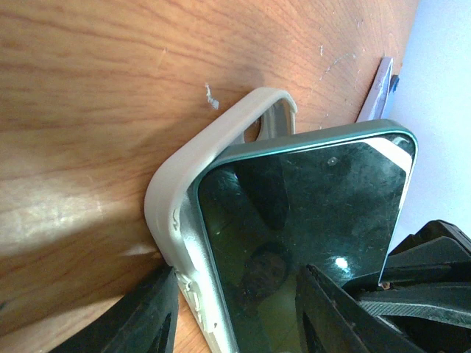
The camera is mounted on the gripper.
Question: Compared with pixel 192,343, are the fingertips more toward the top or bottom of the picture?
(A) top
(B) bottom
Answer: A

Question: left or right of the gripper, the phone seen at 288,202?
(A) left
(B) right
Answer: B

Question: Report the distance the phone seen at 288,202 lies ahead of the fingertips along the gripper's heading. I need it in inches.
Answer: 0.3 in

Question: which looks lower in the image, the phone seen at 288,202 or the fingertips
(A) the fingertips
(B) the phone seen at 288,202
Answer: A

